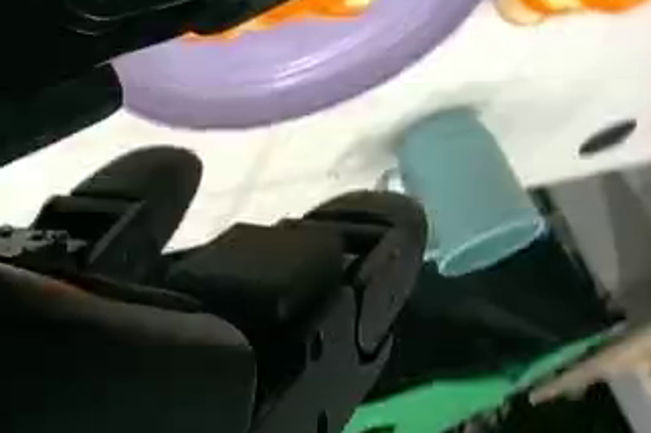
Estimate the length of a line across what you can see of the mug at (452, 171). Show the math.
Actual span ~ 12.1 cm
Endpoints: (424, 115), (497, 262)
Span in pixels = sqrt((497 - 424)**2 + (262 - 115)**2) = 164 px
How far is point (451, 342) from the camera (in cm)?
100.2
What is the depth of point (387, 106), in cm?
51.4
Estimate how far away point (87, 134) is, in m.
0.414
